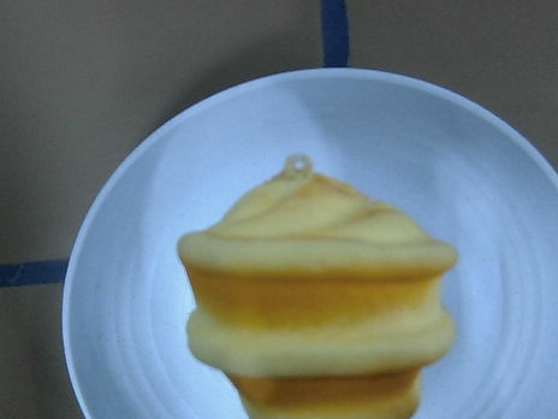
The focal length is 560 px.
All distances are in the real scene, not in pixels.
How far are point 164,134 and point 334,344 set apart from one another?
0.336ft

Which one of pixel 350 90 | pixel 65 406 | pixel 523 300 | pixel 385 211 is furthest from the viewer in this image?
pixel 65 406

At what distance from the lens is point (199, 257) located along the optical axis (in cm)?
12.2

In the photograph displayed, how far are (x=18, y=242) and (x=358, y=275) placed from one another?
0.549 feet

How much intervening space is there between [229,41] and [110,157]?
65 millimetres

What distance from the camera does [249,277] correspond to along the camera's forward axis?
118 mm

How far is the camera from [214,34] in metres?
0.207

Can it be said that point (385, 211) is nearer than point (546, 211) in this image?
Yes

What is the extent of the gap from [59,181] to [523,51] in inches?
7.29

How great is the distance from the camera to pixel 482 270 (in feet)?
0.732

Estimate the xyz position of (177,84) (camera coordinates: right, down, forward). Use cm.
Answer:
(-3.9, -4.7, 21.2)

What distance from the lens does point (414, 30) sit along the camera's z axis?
0.206 m

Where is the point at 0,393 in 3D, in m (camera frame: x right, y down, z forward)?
(-0.125, 0.082, 0.248)

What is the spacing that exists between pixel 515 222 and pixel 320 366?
12.7cm

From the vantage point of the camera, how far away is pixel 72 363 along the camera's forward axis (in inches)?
8.16

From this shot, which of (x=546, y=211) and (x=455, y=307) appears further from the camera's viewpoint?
(x=455, y=307)

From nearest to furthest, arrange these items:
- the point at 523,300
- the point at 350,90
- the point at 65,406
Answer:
the point at 350,90
the point at 523,300
the point at 65,406

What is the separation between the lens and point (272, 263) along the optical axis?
0.117 metres

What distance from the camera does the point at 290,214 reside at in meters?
0.123

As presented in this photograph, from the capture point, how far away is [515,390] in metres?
0.224

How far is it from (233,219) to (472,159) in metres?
0.112

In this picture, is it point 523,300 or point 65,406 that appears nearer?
point 523,300

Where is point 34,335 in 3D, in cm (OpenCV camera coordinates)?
(-10.6, 5.5, 24.0)
